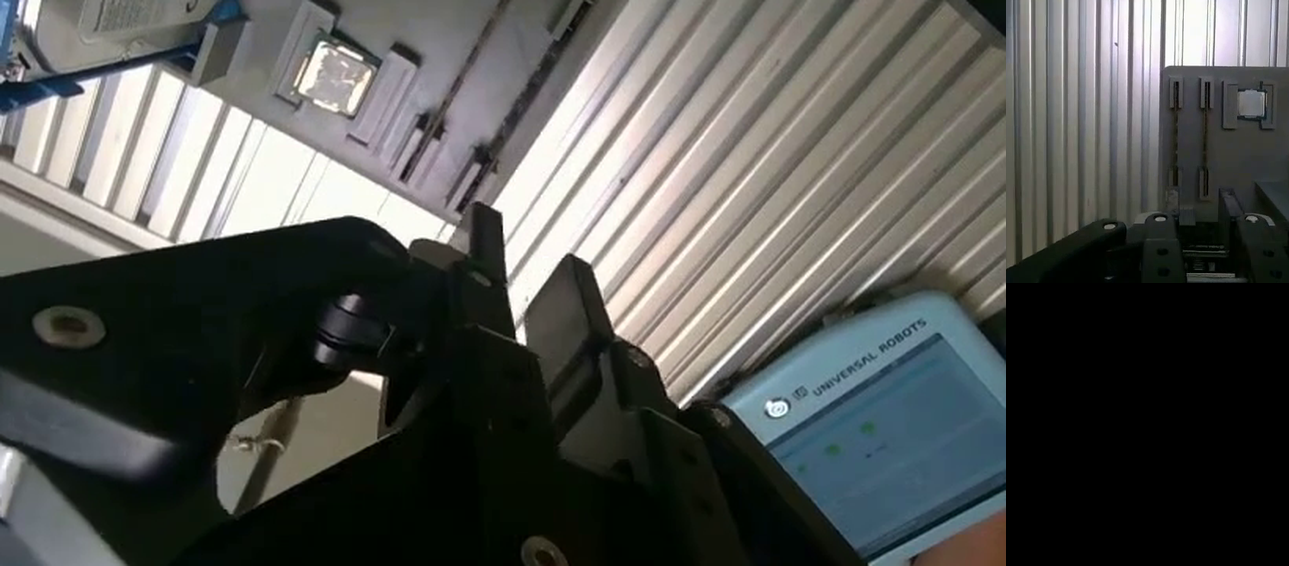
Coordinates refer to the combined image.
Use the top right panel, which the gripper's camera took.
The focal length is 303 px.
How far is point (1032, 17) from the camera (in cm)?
36.7
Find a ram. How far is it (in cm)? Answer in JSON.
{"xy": [1204, 139], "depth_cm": 36.9}
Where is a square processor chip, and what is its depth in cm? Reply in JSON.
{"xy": [1250, 102], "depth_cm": 36.2}
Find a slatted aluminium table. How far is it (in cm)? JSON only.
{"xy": [1087, 108], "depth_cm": 37.3}
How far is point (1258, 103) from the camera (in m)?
0.360
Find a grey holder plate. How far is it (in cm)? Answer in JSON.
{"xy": [1239, 169], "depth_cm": 37.4}
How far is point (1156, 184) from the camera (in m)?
0.381
